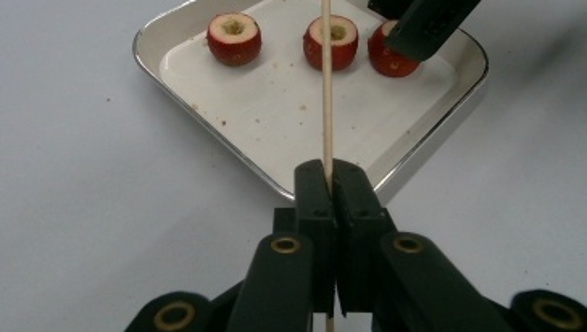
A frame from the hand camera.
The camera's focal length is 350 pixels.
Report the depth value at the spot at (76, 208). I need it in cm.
14.8 cm.
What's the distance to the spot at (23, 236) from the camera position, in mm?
The camera is 140 mm from the spot at (23, 236).
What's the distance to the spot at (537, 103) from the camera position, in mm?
Looks like 201 mm.
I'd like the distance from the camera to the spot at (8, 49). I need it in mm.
It's 198 mm away.
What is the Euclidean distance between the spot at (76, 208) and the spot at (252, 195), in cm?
They're about 7.5 cm apart.
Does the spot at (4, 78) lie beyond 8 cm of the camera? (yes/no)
yes
